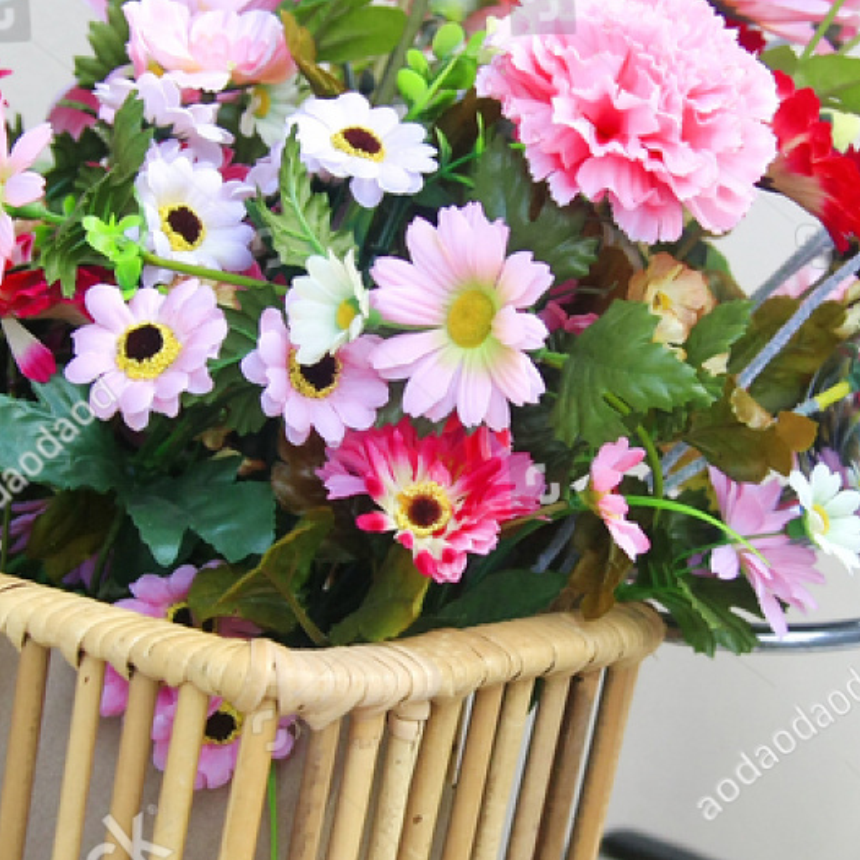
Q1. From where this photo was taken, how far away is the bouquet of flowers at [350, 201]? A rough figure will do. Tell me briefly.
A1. 71 cm, roughly.

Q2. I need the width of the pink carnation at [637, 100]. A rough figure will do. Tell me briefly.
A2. Looks like 8 cm.

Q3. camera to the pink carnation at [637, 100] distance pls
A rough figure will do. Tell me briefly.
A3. About 65 cm from the camera.

